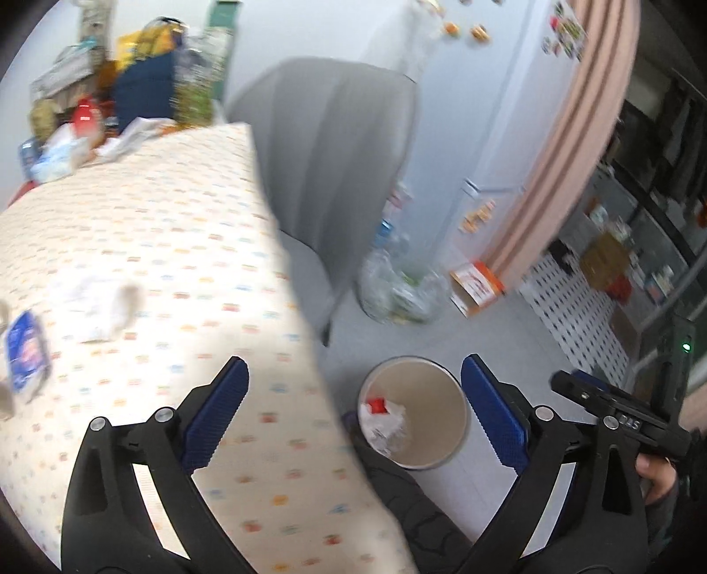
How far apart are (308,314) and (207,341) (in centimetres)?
38.8

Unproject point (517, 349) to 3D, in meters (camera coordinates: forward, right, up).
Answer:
(1.145, 0.818, -0.331)

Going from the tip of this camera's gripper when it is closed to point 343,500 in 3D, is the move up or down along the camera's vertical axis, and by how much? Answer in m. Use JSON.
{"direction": "down", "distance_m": 0.094}

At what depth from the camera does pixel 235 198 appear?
0.288 m

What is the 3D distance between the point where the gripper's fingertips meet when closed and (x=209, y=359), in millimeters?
107

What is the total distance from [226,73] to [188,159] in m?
0.611

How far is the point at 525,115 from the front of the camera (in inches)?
25.30

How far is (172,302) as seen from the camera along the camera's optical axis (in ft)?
0.607

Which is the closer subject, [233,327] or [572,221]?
[233,327]

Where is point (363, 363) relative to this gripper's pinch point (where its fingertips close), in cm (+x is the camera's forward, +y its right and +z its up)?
(84.8, 3.7, -26.5)

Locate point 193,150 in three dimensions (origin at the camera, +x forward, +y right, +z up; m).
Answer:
(0.357, -0.266, 0.222)

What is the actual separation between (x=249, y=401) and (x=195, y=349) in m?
0.056

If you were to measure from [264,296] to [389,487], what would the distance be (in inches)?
11.37

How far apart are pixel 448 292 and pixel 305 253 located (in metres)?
0.557

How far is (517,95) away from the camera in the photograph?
21.90 inches

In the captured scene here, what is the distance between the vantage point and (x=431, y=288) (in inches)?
38.31

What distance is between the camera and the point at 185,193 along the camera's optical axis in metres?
0.279

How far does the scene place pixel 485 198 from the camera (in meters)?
0.897

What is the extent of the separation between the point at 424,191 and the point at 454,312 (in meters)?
0.578

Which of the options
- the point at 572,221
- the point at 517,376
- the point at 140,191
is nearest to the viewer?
the point at 140,191

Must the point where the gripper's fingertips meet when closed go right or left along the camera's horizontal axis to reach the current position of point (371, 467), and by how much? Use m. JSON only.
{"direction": "right", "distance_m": 0.025}

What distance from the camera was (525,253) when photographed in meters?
1.142

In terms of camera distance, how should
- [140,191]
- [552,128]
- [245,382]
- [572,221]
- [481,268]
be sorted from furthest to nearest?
[572,221]
[481,268]
[552,128]
[140,191]
[245,382]

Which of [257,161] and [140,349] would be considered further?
[257,161]

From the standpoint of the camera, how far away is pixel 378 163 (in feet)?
1.478

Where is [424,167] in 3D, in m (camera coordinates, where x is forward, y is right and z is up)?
(0.996, 0.286, 0.465)

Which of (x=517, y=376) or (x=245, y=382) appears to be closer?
(x=245, y=382)
